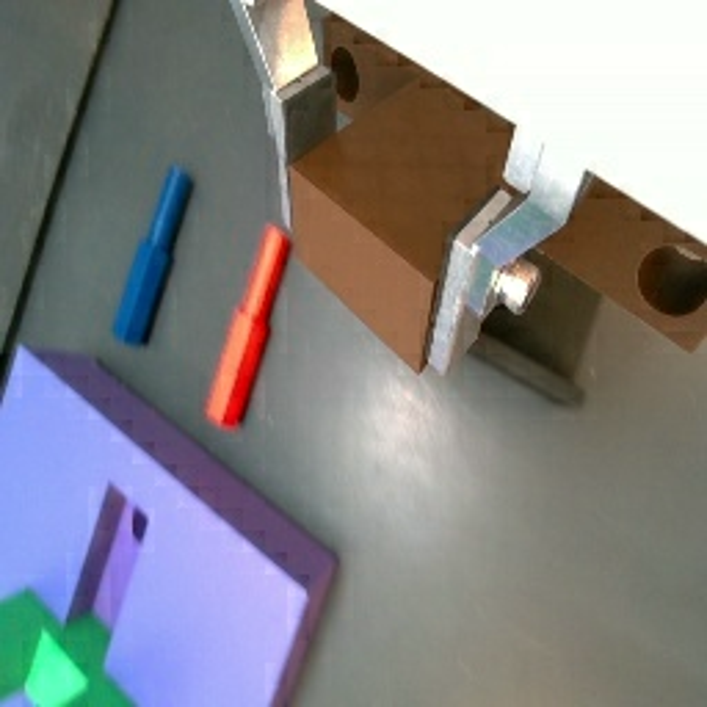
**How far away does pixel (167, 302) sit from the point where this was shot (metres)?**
~0.318 m

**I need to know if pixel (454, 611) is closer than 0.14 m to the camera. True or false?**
false

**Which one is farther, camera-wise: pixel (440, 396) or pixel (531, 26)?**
pixel (440, 396)

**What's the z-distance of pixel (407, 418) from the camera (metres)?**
~0.262 m

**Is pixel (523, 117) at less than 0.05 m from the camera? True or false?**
false

